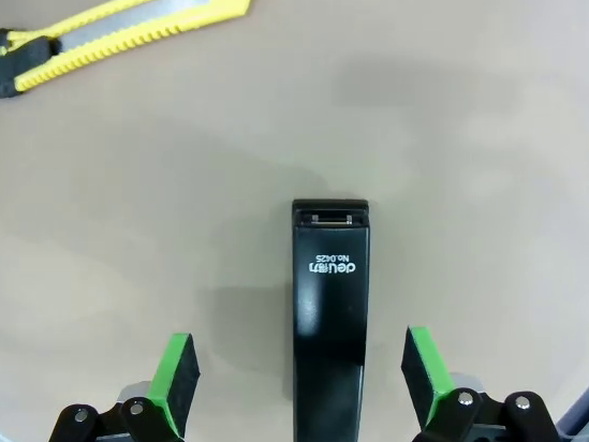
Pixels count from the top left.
Question: Range to the counter at (486,123) (millimetres)? Return JSON.
Answer: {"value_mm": 152}

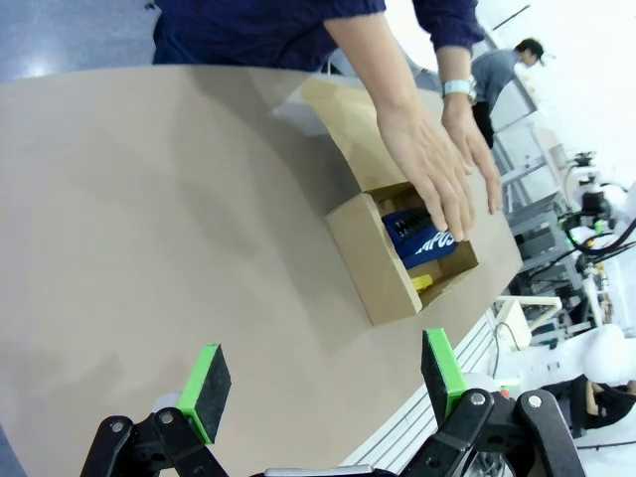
Question: Range to the spot at (598,93) (millimetres)? Return JSON.
Answer: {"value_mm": 2678}

